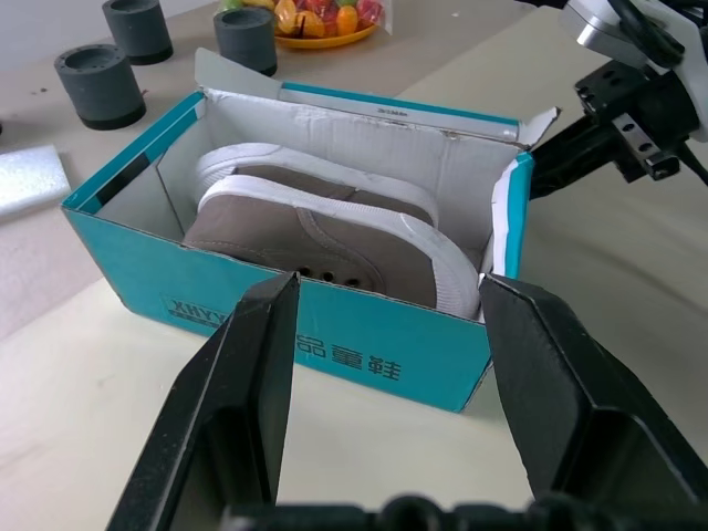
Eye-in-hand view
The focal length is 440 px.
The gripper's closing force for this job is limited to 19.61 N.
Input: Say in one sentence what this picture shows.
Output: A robot gripper's black fingers are positioned in front of an open shoebox holding a pair of shoes on a light-coloured table.
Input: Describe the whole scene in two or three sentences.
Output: An open teal cardboard box with a pair of grey-brown, white-soled shoes inside sits on a pale table between two black gripper fingers. Behind it are three dark grey cylinders and an orange plate of colourful fruit. Part of another robot arm, in white and black, reaches in from the upper right.
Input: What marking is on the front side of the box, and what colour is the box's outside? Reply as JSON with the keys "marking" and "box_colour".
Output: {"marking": "dark printed lettering, including Chinese characters", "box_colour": "teal"}
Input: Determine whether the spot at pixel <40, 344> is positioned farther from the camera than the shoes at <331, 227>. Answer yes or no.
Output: yes
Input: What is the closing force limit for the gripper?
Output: The closing force limit is 19.61 N.
